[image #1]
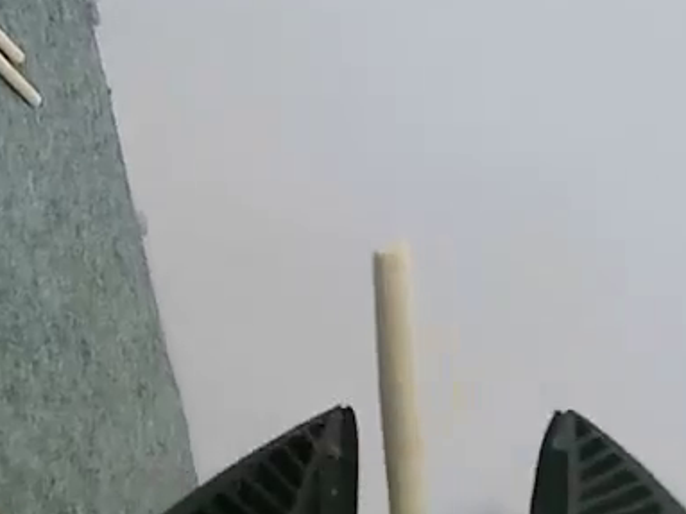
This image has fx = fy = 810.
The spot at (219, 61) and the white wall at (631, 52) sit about 19.7 centimeters from each other.
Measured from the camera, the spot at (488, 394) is 42.2 centimeters away.
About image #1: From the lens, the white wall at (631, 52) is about 37.6 centimeters away.
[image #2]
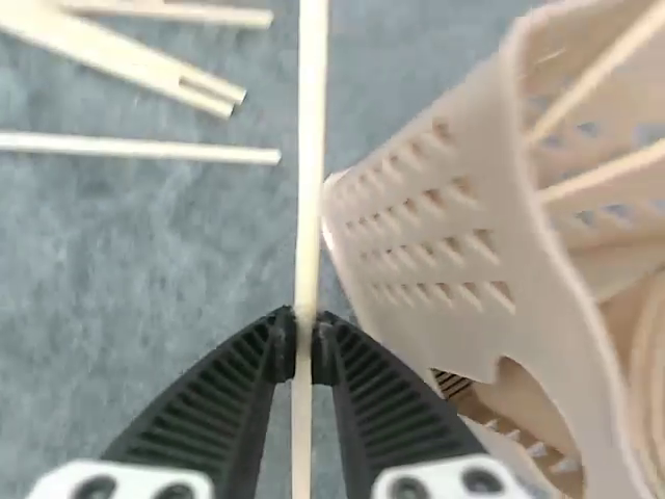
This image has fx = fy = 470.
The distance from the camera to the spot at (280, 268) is 24.6 centimeters.
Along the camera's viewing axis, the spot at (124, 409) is 21.7 centimeters out.
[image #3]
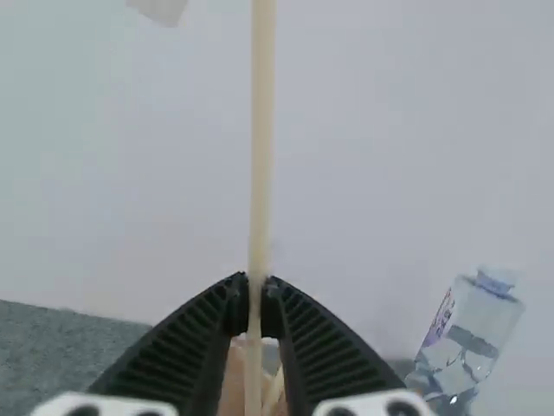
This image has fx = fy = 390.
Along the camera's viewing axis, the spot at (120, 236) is 42.6 centimeters out.
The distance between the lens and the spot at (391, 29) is 37.3 centimeters.
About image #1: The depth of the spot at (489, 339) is 41.5 centimeters.
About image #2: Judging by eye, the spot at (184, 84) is 23.9 centimeters from the camera.
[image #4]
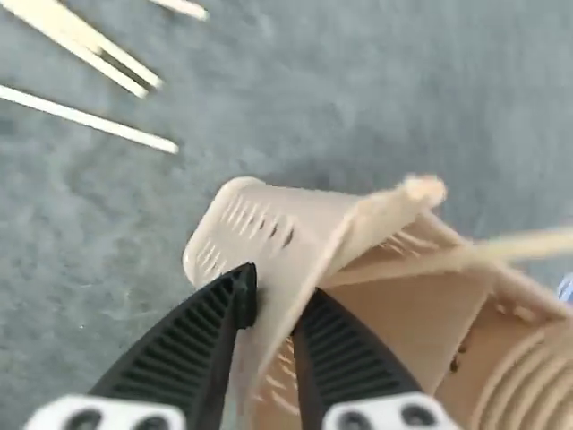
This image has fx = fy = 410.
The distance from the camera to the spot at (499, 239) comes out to 33.7 centimeters.
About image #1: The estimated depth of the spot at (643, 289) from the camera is 39.9 centimeters.
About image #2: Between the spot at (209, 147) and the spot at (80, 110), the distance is 6.0 centimeters.
